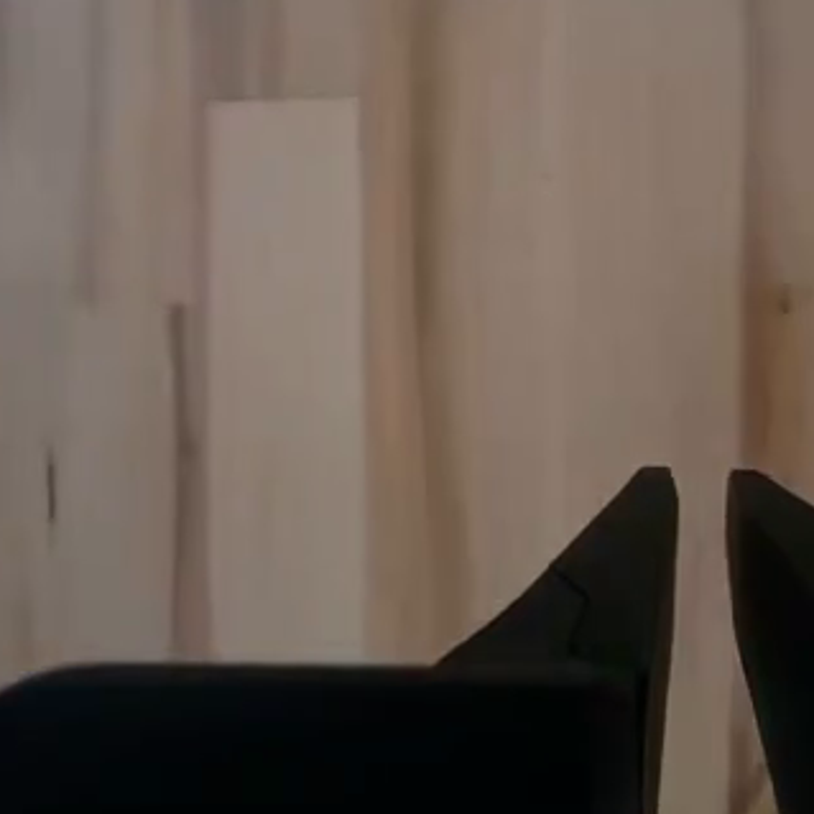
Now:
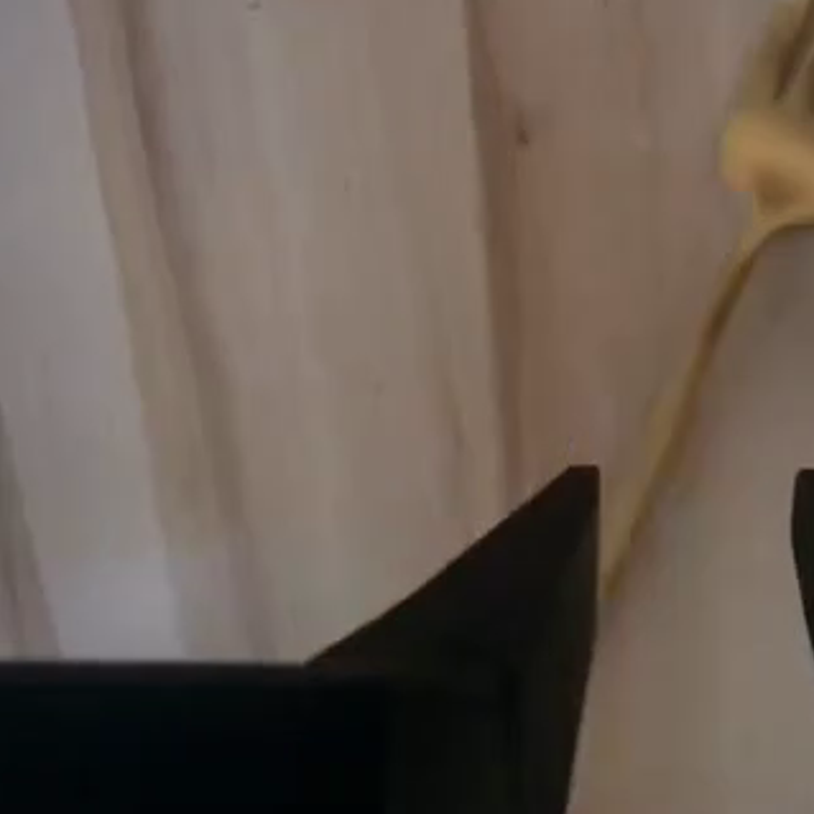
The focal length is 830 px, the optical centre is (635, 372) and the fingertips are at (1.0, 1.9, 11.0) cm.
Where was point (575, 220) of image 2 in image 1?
out of view
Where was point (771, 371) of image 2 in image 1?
out of view
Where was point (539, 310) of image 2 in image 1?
[787, 452]
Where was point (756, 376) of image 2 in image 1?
out of view
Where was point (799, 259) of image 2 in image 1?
out of view
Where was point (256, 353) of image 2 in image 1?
[497, 479]
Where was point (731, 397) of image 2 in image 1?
out of view
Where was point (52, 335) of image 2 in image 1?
[281, 458]
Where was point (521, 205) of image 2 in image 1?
[778, 363]
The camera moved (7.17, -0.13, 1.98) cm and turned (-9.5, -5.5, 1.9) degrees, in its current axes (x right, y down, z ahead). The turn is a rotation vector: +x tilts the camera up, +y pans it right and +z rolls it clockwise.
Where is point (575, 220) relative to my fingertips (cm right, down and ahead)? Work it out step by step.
In image 1: out of view, so can't triangulate
Depth: about 15.9 cm
Right of the camera = (x - centre x) * depth / focal length = (575 - 635) * 15.9 / 830 = -1.1 cm
Down from the camera = (y - centre y) * depth / focal length = (220 - 372) * 15.9 / 830 = -2.9 cm
Offset = (right, down, depth) - fingertips = (-1.1, -2.9, 15.9) - (1.0, 1.9, 11.0) = (-2.1, -4.8, 4.9) cm
Between the fingers? no
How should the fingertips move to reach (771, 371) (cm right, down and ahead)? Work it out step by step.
In image 1: out of view, so can't triangulate
Depth: about 15.6 cm
Right of the camera = (x - centre x) * depth / focal length = (771 - 635) * 15.6 / 830 = 2.6 cm
Down from the camera = (y - centre y) * depth / focal length = (371 - 372) * 15.6 / 830 = 0.0 cm
Offset = (right, down, depth) - fingertips = (2.6, 0.0, 15.6) - (1.0, 1.9, 11.0) = (1.6, -1.9, 4.6) cm
Between the fingers? no
